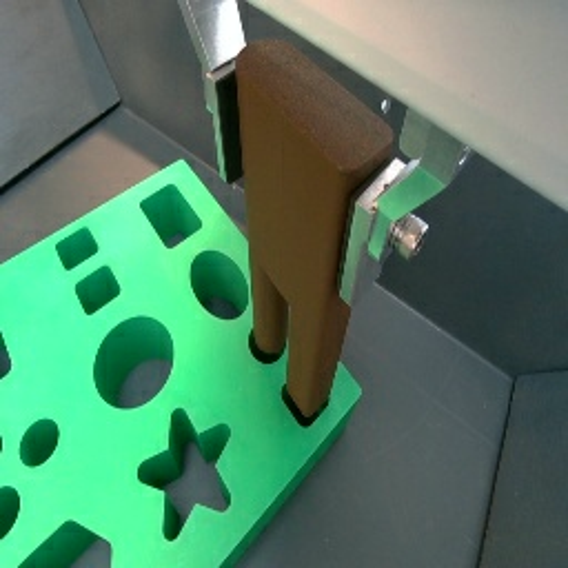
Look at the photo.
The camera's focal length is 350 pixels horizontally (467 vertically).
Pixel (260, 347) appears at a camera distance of 224 millimetres.
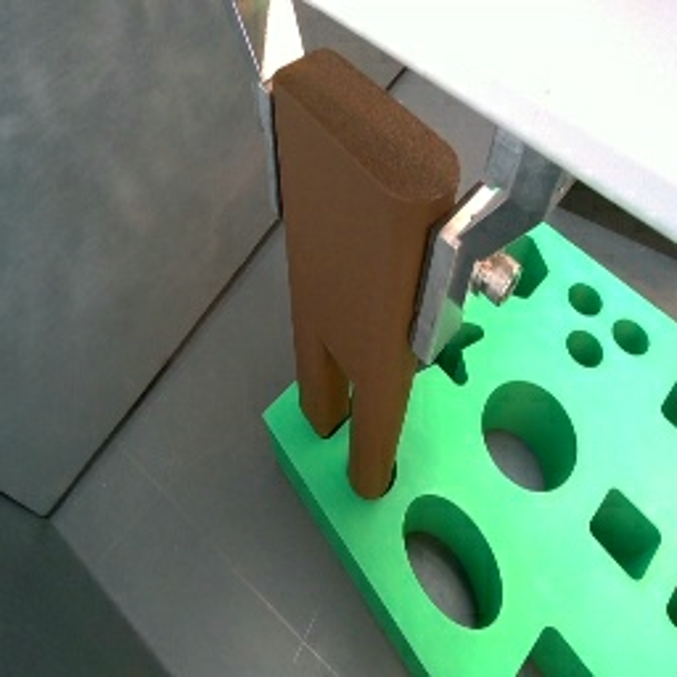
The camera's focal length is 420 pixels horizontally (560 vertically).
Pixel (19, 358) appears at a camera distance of 270 millimetres.
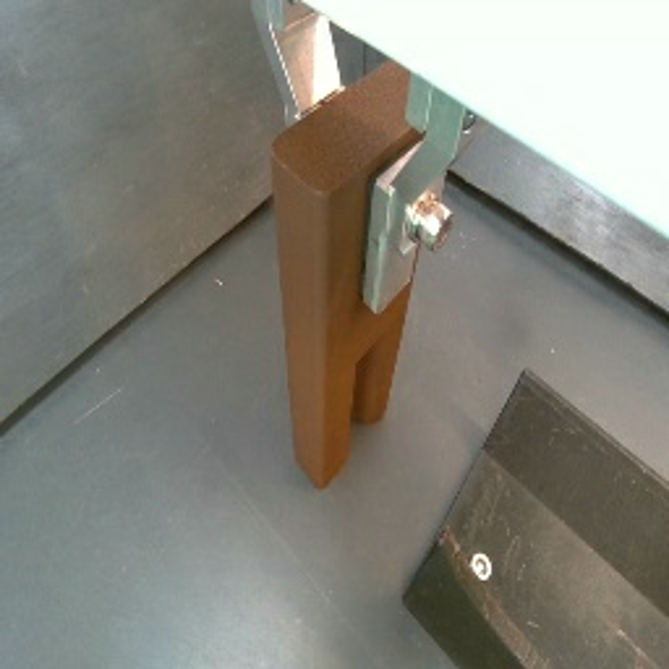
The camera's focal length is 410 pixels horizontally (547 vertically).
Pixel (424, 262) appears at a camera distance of 302 millimetres.
